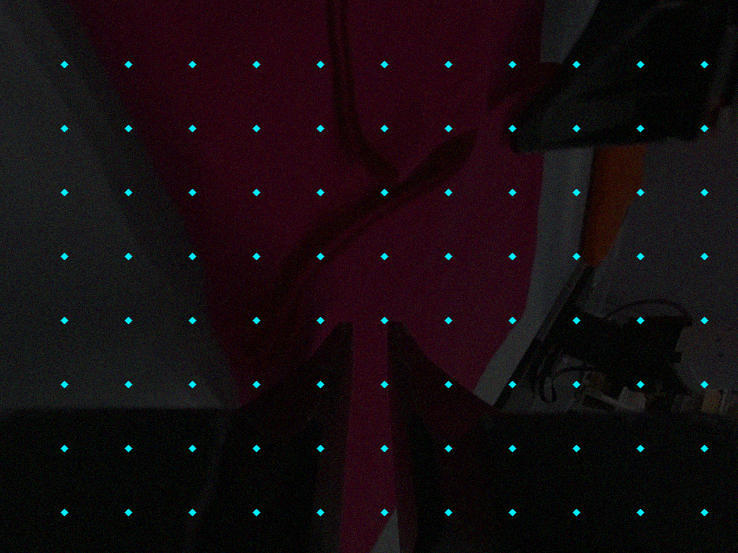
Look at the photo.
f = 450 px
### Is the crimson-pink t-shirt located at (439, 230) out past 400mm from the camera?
No.

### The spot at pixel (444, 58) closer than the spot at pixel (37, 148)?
No.

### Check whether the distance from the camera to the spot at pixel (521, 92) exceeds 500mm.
No.

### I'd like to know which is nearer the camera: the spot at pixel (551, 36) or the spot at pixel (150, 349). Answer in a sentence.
That would be the spot at pixel (150, 349).

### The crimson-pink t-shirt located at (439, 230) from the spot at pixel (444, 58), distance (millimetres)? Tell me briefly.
Estimated: 74mm.

